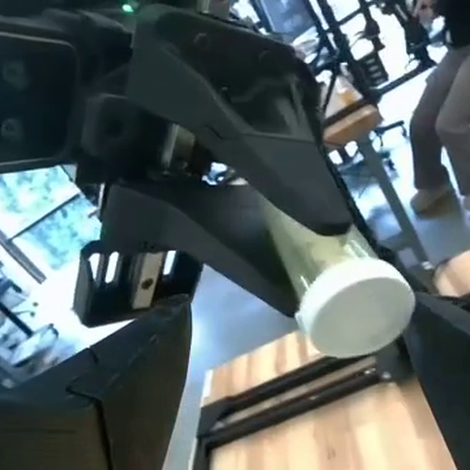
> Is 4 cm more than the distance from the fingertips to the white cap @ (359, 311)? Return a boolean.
true
